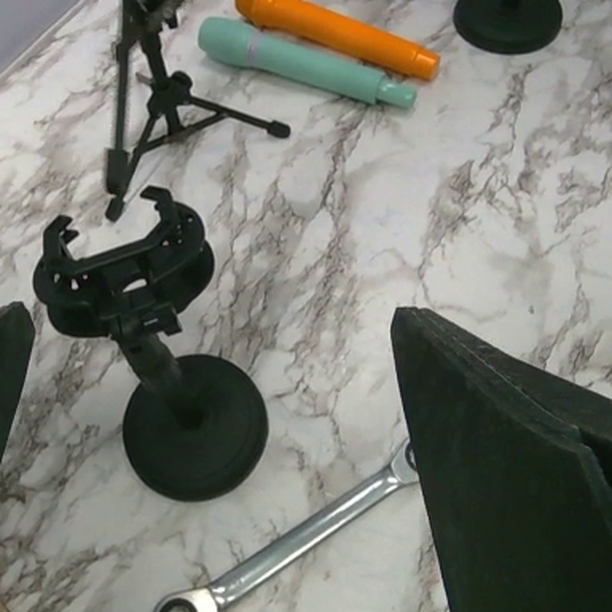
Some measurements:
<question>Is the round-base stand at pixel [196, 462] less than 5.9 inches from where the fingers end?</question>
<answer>no</answer>
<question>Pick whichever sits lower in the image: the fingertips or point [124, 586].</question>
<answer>point [124, 586]</answer>
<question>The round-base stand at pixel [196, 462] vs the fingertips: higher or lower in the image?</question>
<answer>lower</answer>
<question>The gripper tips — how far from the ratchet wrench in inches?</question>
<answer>13.1 inches</answer>
